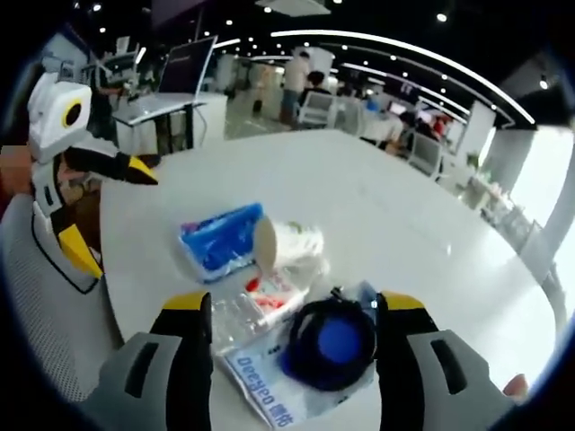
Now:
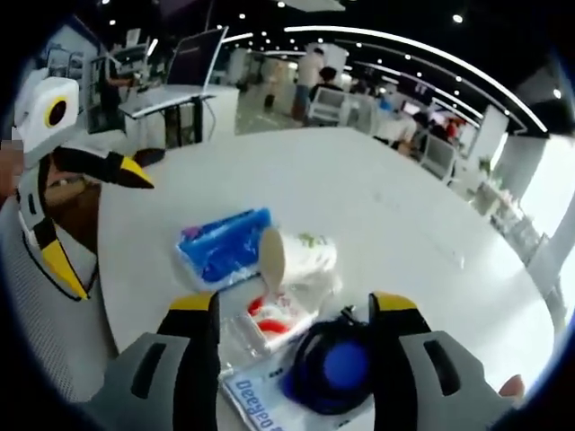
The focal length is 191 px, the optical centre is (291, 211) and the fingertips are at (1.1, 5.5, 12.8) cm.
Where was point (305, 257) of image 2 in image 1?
[294, 242]
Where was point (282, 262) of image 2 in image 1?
[274, 246]
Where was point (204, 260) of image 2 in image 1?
[204, 251]
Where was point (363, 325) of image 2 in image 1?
[352, 303]
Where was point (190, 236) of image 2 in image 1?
[190, 230]
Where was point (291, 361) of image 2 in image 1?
[287, 339]
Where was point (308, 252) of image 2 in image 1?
[297, 238]
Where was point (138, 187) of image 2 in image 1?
[144, 183]
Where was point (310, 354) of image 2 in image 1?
[304, 333]
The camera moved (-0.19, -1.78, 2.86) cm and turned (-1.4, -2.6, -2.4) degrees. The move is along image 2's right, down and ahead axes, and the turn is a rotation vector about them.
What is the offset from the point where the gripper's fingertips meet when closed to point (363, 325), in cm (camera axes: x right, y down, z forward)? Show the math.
Match in image 1: (352, 303)
Lens distortion: too large to triangulate
Estimated depth ≈ 18.0 cm
Right of the camera ≈ 8.3 cm
Down from the camera ≈ 13.1 cm
Offset = (right, down, depth) - fingertips = (8.3, 13.1, 18.0) - (1.1, 5.5, 12.8) = (7.2, 7.6, 5.2) cm
Is that point where the fingertips would close? no
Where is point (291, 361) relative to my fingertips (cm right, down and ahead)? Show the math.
Match in image 1: (287, 339)
Lens distortion: too large to triangulate
Estimated depth ≈ 15.4 cm
Right of the camera ≈ 0.0 cm
Down from the camera ≈ 15.6 cm
Offset = (right, down, depth) - fingertips = (0.0, 15.6, 15.4) - (1.1, 5.5, 12.8) = (-1.1, 10.1, 2.6) cm
Is that point where the fingertips would close? no
